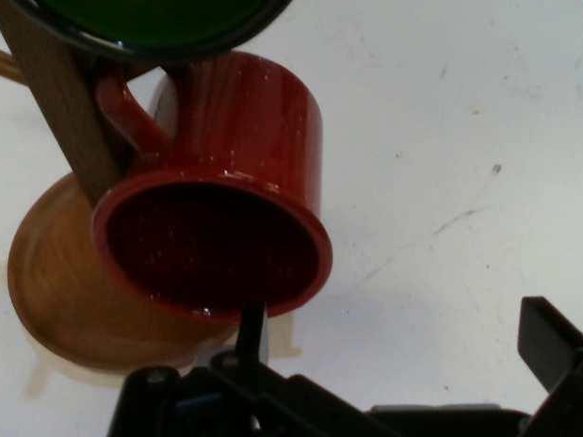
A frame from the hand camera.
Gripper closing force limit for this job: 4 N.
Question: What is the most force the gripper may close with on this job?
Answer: The gripper may close with at most 4 N of force.

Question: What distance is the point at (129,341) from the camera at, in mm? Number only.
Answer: 288

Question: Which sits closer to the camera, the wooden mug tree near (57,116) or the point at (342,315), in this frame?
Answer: wooden mug tree near (57,116)

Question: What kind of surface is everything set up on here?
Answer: Everything is on a plain white surface with some scuffs and small specks.

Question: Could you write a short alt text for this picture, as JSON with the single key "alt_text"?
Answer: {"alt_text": "A red mug beside a wooden stand with a round base, seen from above a black gripper, with a green item at the top edge"}

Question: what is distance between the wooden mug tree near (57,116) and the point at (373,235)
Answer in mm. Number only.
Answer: 189

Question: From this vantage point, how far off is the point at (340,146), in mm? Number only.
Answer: 379

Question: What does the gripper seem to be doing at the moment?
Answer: Handling mugs at a wooden stand

